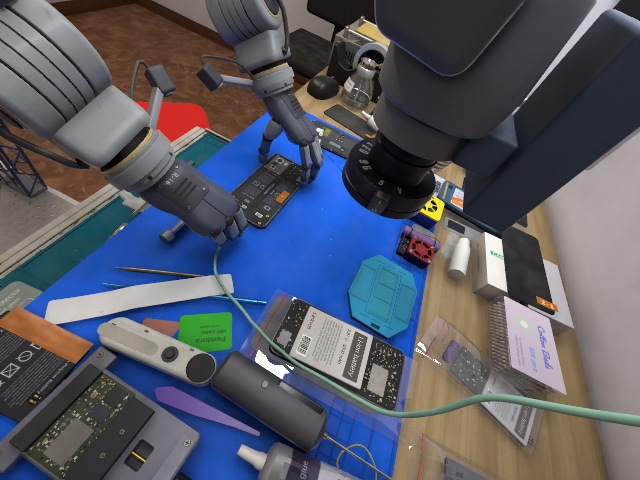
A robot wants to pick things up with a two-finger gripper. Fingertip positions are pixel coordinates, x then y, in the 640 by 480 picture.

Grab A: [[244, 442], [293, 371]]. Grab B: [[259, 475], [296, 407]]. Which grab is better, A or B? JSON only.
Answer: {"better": "A", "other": "finger_hits_object"}

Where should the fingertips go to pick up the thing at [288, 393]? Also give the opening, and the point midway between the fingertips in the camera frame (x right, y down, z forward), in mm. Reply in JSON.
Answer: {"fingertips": [[249, 433], [284, 373]], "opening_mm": 60, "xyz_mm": [-51, 159, 276]}

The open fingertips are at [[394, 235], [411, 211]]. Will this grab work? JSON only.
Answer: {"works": false, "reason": "blocked"}

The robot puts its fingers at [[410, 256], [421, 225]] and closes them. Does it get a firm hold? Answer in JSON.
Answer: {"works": false, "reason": "finger_hits_object"}

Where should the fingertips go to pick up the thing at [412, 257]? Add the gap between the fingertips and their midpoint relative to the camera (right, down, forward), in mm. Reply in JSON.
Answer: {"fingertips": [[395, 232], [439, 255]], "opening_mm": 82, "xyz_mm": [164, 7, 474]}

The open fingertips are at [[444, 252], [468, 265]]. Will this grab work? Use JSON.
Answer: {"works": true}

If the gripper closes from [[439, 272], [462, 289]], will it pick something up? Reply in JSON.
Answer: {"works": false, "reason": "slips"}

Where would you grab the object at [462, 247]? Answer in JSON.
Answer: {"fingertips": [[441, 267], [464, 284]]}

